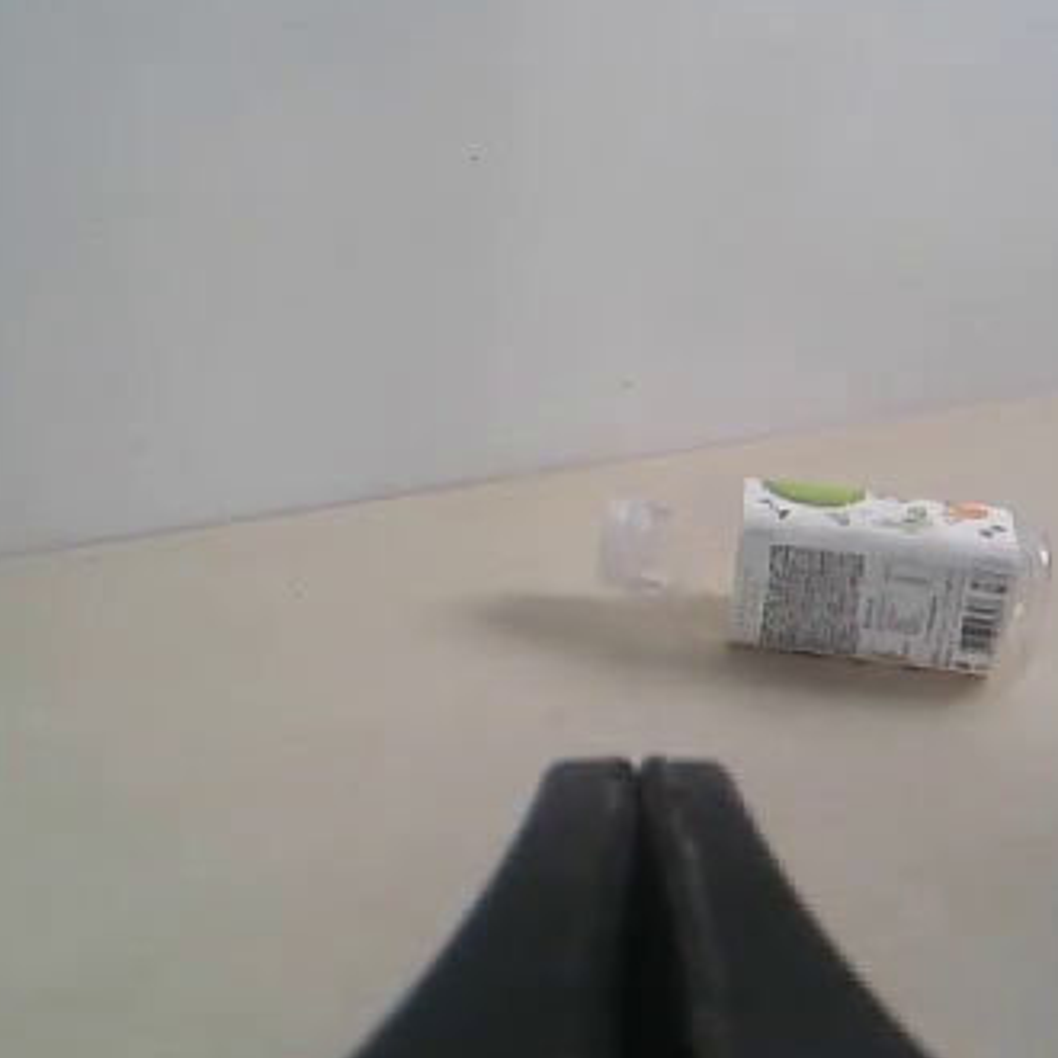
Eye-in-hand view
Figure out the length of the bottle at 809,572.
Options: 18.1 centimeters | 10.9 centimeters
18.1 centimeters
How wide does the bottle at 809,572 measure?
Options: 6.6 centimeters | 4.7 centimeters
6.6 centimeters
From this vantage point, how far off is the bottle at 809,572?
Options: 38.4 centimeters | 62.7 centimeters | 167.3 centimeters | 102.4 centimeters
62.7 centimeters
